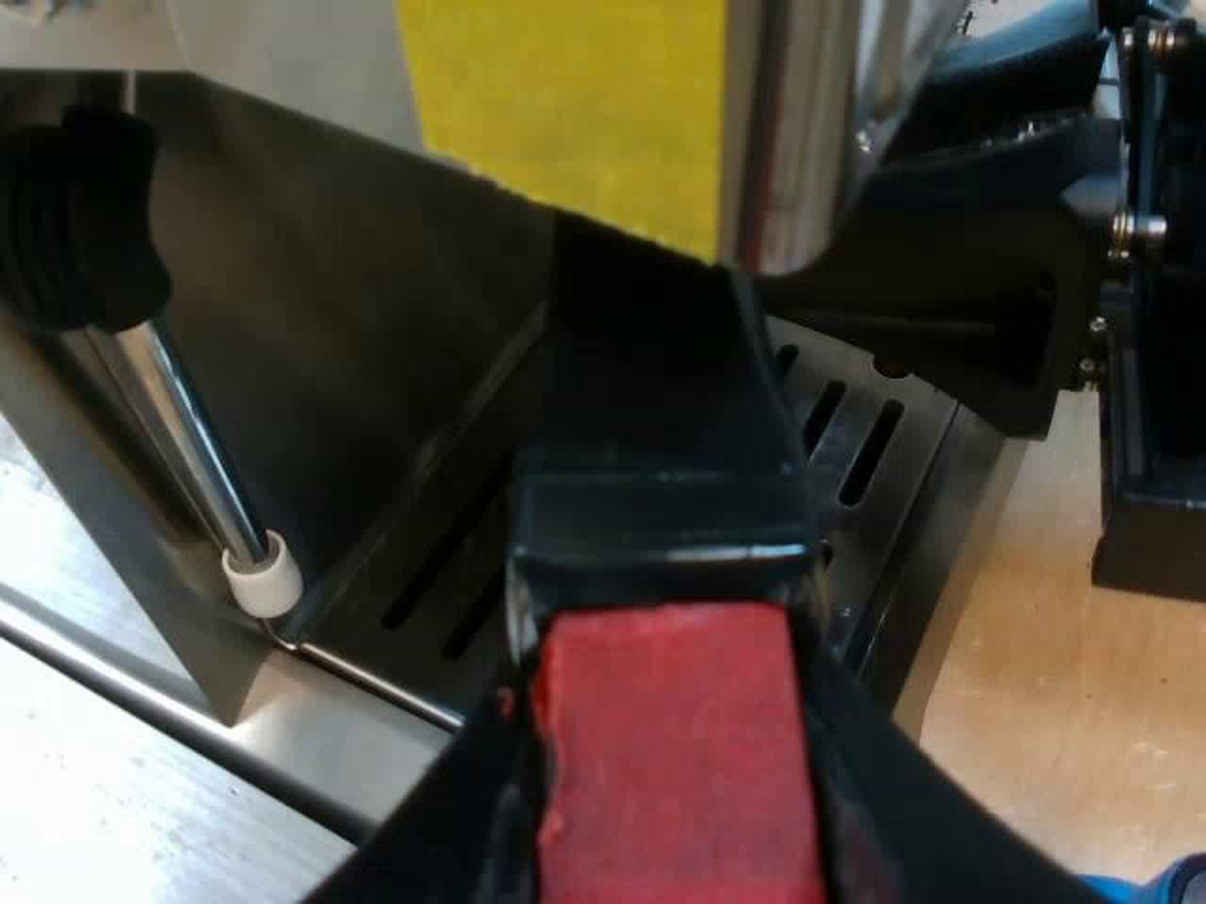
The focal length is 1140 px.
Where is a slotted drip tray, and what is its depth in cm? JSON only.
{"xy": [848, 426], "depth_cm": 29.0}
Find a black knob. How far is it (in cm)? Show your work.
Pixel: (78, 219)
Edges: (85, 106), (85, 326)
Size in the image = 326 - 106 = 220 px
True size ≈ 2.8 cm
Distance from the camera = focal length * true size / size in the image = 1140 * 2.8 / 220 = 14.5 cm
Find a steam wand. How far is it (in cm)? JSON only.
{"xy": [198, 452], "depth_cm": 19.4}
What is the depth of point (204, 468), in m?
0.198
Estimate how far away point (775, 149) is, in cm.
7.7
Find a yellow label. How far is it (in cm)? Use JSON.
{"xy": [564, 95], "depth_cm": 7.9}
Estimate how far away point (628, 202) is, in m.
0.083
